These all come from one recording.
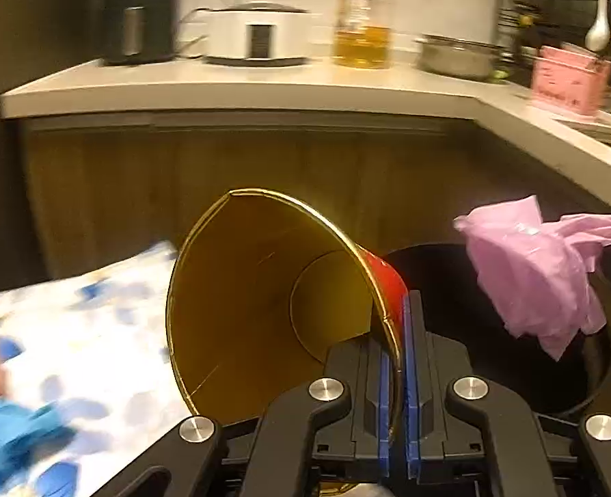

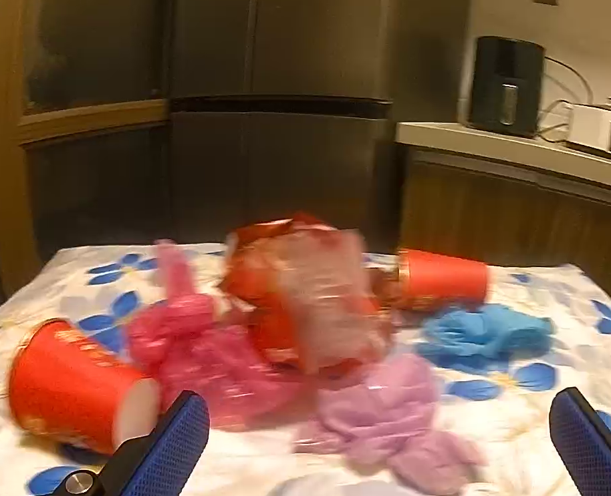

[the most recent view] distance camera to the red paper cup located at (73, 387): 19.3 cm.
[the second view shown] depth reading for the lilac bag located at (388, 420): 21.6 cm.
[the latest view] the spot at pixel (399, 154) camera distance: 95.7 cm.
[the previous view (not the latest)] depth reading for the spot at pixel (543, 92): 73.6 cm.
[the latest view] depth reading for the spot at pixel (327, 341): 22.9 cm.
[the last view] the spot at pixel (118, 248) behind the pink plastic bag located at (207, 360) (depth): 29.0 cm.
